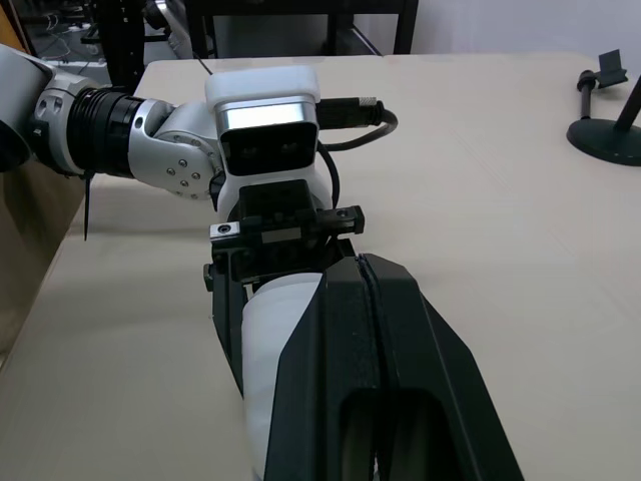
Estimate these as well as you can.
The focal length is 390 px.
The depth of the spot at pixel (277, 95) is 6 inches.
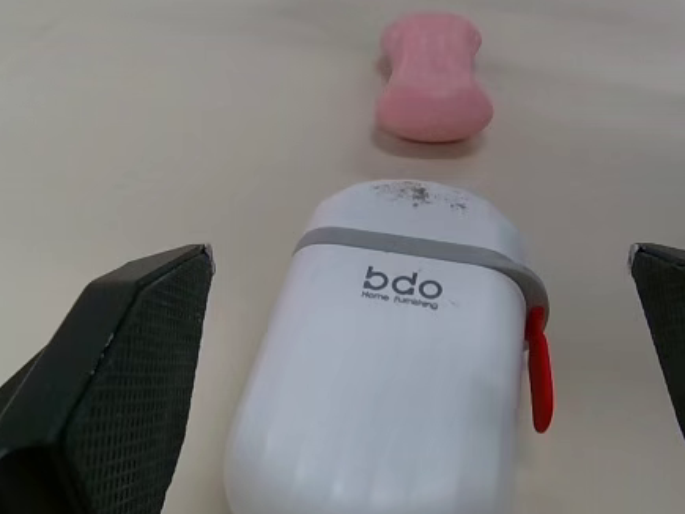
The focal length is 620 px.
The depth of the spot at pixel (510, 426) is 5 inches.
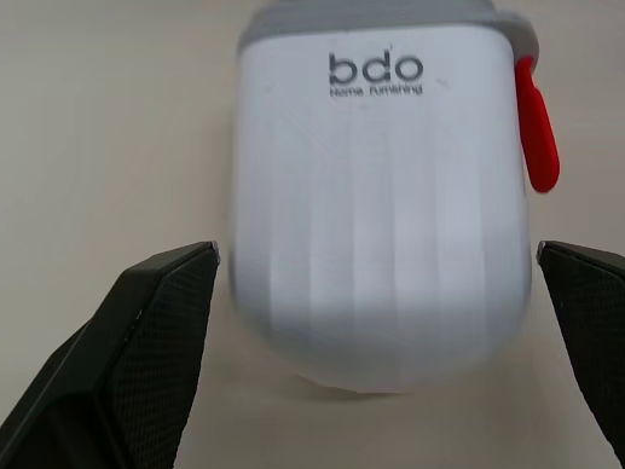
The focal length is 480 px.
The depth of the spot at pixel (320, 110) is 4 inches.
